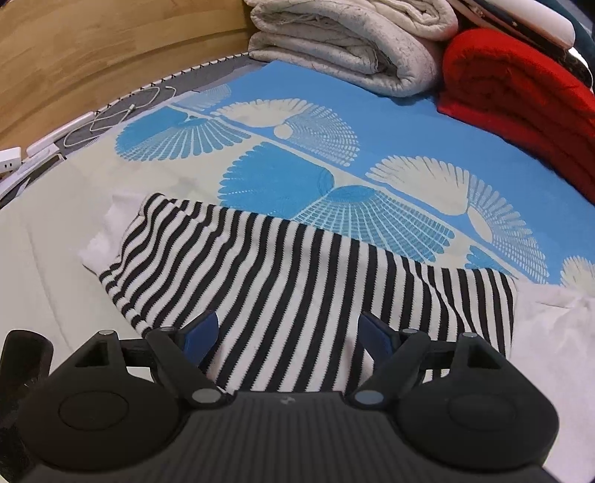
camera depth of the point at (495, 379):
0.055 m
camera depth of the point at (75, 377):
0.054 m
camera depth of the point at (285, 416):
0.054 m
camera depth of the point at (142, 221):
0.267 m
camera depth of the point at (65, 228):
0.270 m
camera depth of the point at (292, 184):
0.311 m
